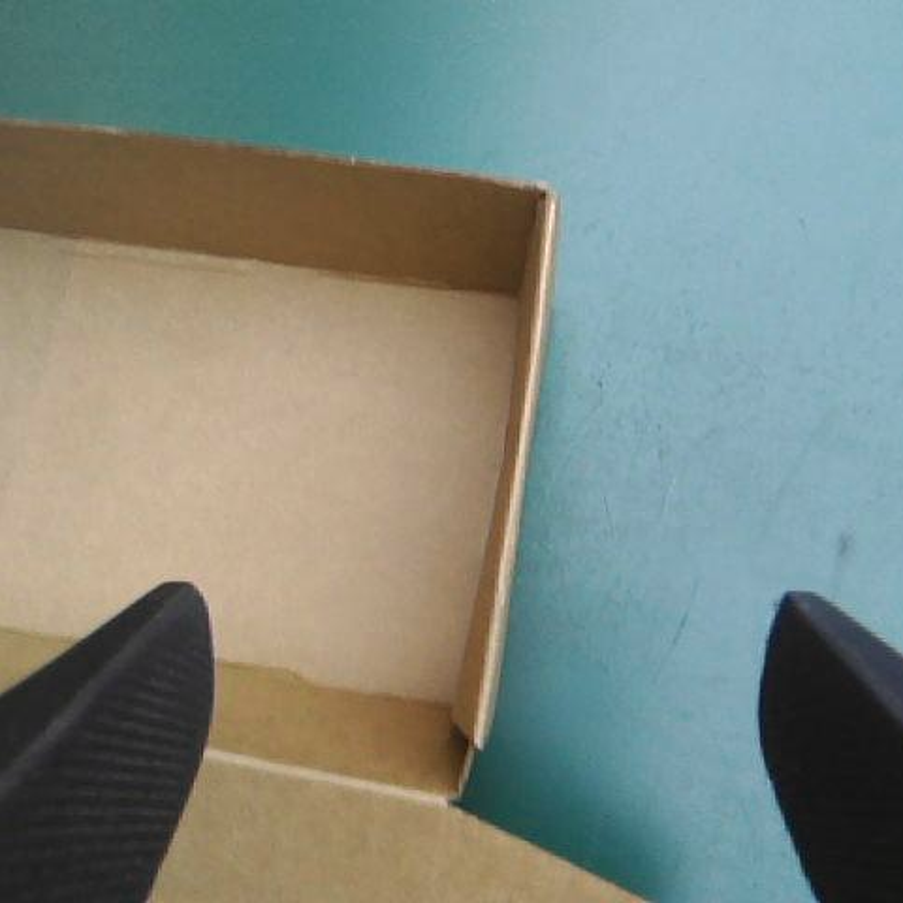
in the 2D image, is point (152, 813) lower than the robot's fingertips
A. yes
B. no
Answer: A
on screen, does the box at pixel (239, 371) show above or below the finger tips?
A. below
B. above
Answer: B
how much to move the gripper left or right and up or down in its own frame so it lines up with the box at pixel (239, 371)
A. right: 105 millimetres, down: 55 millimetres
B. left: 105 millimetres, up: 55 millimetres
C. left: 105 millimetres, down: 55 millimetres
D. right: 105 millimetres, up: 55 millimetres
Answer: C
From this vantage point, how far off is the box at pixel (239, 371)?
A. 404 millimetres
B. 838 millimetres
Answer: A
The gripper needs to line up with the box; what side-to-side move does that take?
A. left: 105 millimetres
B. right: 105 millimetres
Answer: A
